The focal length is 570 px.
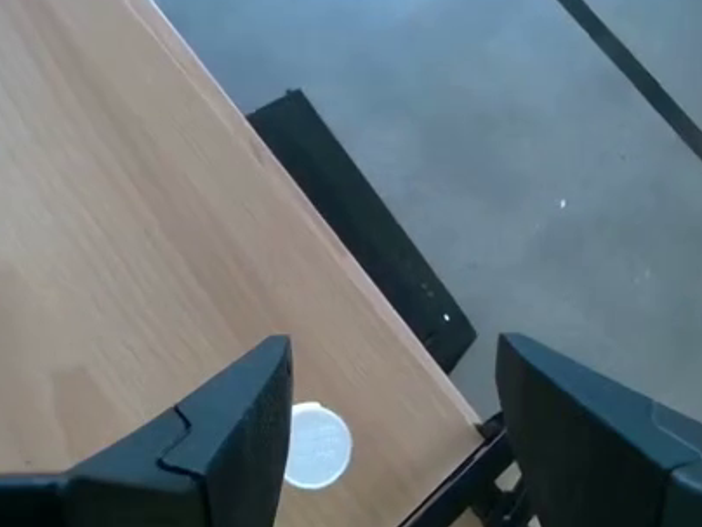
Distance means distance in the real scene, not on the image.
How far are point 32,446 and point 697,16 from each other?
210.0 centimetres

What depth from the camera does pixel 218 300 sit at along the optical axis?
0.261 meters

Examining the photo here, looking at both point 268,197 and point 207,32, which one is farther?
point 207,32

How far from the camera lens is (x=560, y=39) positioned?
62.62 inches

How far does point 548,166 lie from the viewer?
1467 mm

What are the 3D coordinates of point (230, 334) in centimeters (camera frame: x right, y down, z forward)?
(-5.5, 3.3, 25.8)

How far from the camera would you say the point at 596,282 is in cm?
140.4

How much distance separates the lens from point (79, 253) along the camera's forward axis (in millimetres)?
253

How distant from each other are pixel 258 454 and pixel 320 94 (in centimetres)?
137.9

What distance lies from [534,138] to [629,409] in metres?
1.518

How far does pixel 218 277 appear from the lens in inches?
10.40

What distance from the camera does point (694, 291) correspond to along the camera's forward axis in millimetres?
1459

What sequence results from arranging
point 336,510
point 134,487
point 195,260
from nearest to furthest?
point 134,487
point 336,510
point 195,260

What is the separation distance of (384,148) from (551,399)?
1.334 meters

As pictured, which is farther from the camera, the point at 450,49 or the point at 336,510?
the point at 450,49

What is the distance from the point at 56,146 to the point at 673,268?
5.083 ft

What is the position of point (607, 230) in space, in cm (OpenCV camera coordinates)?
(66.1, -8.5, 145.2)

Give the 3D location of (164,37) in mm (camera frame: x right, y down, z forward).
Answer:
(-97, -118, 292)

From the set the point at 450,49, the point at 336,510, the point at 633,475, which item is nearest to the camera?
the point at 633,475

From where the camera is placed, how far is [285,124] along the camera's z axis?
36.74 inches

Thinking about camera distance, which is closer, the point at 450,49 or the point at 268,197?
the point at 268,197

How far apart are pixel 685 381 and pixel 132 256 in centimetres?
148.4

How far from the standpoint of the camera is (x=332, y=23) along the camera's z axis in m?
1.449
